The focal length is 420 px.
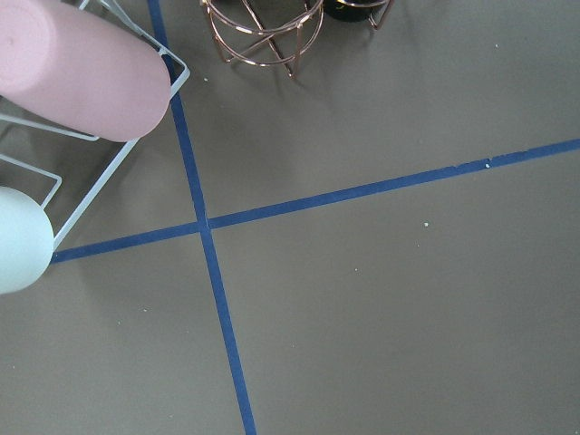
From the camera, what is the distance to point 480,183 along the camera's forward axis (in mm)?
384

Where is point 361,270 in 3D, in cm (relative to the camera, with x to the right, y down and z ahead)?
(6.4, 4.6, 38.2)

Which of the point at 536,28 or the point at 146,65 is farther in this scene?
the point at 536,28

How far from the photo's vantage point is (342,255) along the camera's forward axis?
381mm

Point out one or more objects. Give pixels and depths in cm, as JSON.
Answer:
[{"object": "cup rack", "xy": [95, 191], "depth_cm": 36.5}]

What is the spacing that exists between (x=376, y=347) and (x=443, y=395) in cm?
7.8

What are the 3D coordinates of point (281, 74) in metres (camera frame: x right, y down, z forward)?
(-0.008, -0.129, 0.374)

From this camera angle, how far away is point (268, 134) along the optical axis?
0.375 m

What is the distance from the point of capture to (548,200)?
1.269 ft

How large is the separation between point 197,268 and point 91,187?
0.117 m

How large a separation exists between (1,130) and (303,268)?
0.949 ft

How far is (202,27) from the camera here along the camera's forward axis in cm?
36.9

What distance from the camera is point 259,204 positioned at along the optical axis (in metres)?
0.376

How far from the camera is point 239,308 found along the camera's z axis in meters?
0.378

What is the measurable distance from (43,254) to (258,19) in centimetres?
25.8

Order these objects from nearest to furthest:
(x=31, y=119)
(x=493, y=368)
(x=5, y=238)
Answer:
(x=5, y=238)
(x=31, y=119)
(x=493, y=368)

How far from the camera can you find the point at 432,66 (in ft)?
1.242
